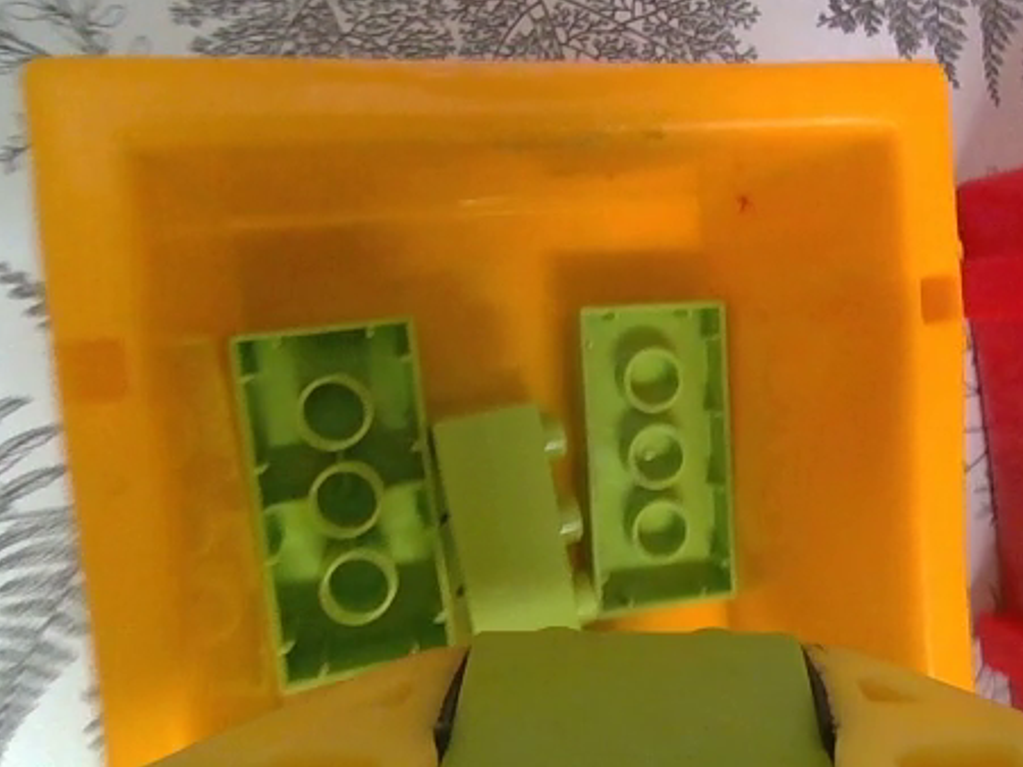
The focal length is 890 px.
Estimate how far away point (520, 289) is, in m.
0.19
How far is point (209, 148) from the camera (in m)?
0.10
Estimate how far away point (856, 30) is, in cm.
21.1
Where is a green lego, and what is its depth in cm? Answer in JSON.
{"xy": [656, 359], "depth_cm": 18.4}
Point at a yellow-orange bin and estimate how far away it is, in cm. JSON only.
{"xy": [223, 200], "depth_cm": 12.1}
